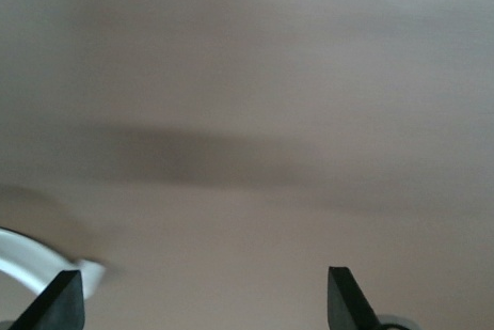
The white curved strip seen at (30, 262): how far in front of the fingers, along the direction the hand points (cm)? Approximately 9.5cm
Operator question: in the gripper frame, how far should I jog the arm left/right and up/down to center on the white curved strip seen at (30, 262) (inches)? Left: 4.7in, down: 1.5in
